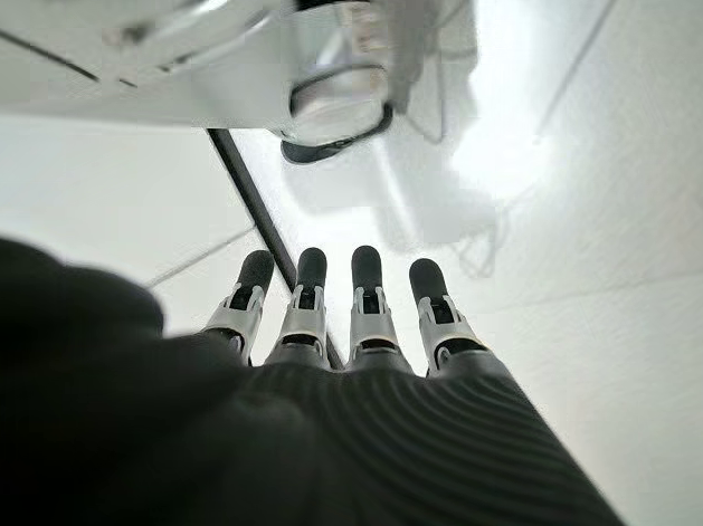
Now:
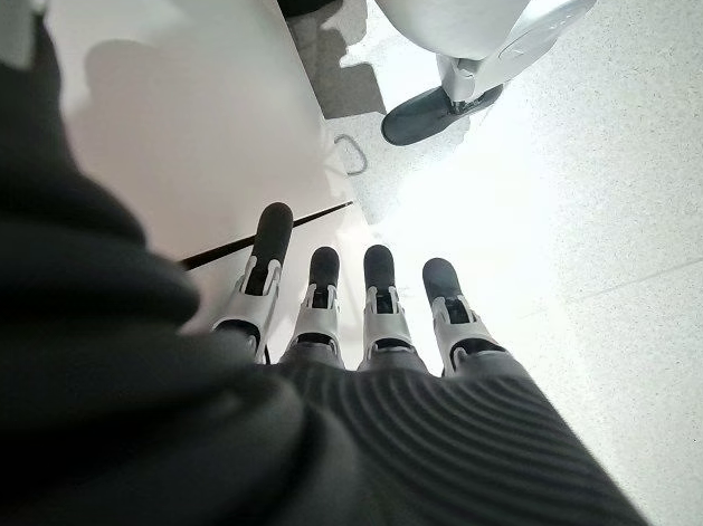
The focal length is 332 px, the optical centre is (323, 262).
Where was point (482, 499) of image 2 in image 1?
on the gripper
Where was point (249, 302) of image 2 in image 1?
on the gripper
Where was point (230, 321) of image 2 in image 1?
on the gripper
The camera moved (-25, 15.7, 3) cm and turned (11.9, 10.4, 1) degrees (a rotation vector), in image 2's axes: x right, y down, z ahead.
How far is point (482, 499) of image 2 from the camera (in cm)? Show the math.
Match in image 1: it moves with the camera, so can't triangulate
Estimated depth ~ 4.9 cm
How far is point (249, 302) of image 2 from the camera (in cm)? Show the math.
Match in image 1: it moves with the camera, so can't triangulate
Estimated depth ~ 10.5 cm
